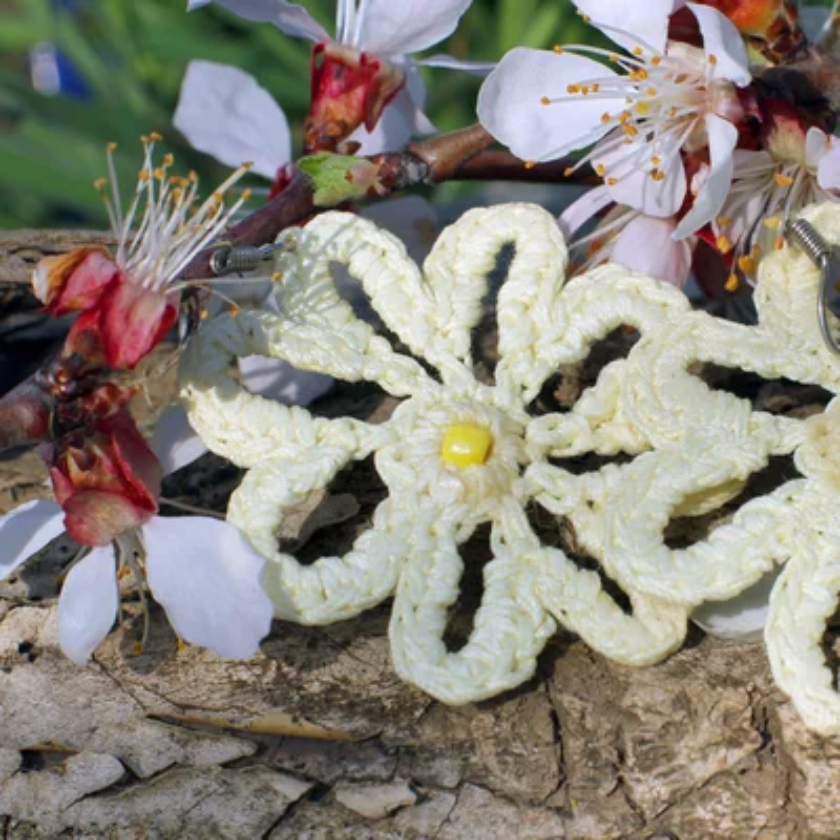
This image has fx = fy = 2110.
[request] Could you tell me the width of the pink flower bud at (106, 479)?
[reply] 9 mm.
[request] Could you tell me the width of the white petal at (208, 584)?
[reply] 8 mm.
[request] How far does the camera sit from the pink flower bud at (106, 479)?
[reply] 168 mm.
